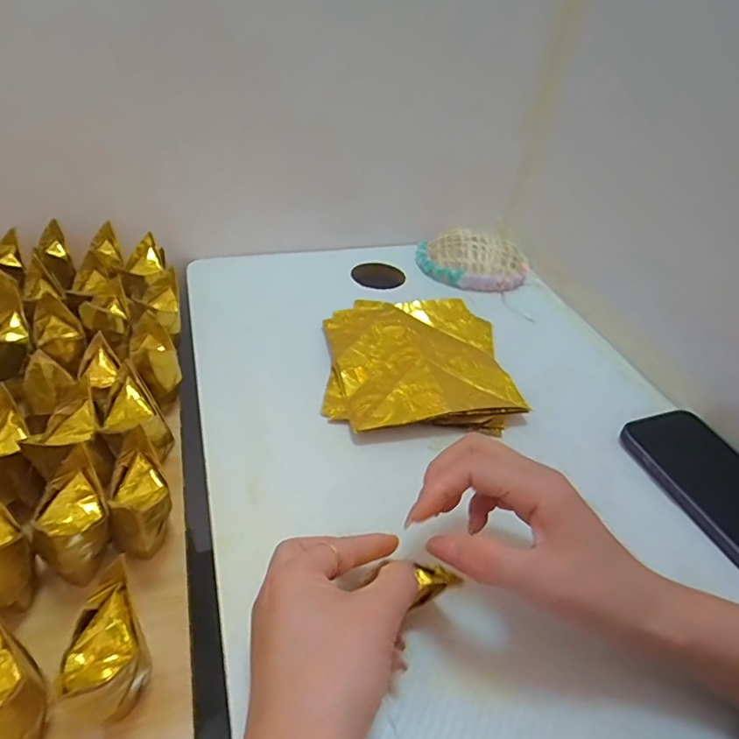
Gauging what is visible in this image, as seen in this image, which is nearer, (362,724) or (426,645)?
(362,724)

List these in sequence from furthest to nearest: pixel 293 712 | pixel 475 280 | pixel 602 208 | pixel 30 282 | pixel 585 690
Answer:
pixel 475 280
pixel 30 282
pixel 602 208
pixel 585 690
pixel 293 712

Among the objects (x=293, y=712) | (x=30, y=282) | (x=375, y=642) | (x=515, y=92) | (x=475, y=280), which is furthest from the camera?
(x=475, y=280)

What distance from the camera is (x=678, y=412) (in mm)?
412

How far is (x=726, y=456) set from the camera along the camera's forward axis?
1.236 feet

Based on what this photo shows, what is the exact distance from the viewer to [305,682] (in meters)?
0.193

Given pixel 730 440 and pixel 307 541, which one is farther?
pixel 730 440

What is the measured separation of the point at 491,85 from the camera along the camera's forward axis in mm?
489

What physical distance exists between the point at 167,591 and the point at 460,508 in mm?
172

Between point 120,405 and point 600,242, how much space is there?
0.365 meters

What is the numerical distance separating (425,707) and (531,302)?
0.404m

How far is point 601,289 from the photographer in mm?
449

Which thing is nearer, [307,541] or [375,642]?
[375,642]

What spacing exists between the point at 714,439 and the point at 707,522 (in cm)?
8.1

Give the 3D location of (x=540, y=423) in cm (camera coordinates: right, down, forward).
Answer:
(13.4, 4.2, 40.5)

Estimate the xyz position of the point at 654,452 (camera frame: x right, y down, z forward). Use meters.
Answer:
(0.207, 0.060, 0.375)

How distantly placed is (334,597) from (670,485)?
259 mm

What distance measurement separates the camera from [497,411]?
15.20 inches

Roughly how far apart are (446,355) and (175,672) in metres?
0.290

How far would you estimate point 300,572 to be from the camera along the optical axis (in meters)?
0.231

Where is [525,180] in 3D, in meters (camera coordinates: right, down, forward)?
(0.157, -0.190, 0.520)

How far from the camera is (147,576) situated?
29.6 cm

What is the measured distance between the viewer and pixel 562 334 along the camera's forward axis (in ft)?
1.656
